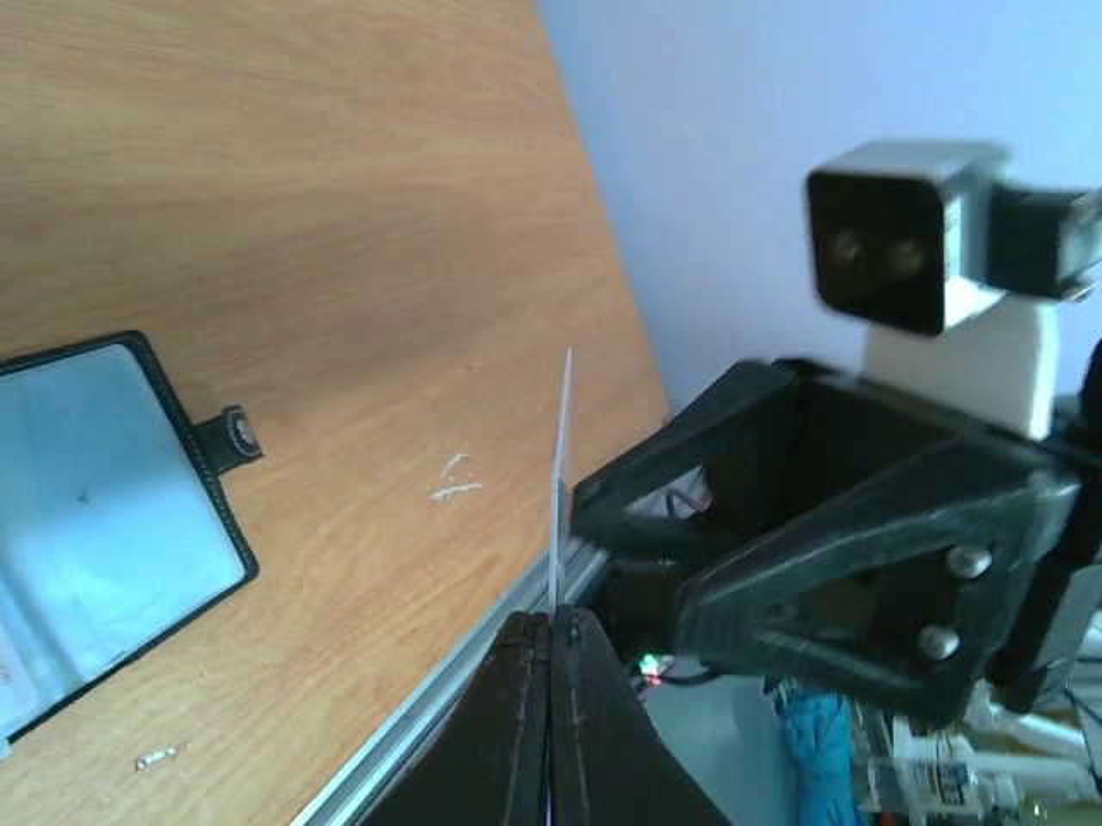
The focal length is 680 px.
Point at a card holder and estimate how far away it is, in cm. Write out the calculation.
Position in the image: (124, 542)
Opposite edges: (130, 332), (130, 661)
Span in the image = 661 − 332 = 329 px
Physical span ≈ 11.3 cm
Distance from the camera = focal length × physical span ÷ span in the image = 680 × 11.3 ÷ 329 = 23.4 cm
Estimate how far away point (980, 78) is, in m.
0.556
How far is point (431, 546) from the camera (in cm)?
35.8
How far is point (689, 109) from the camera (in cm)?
65.3
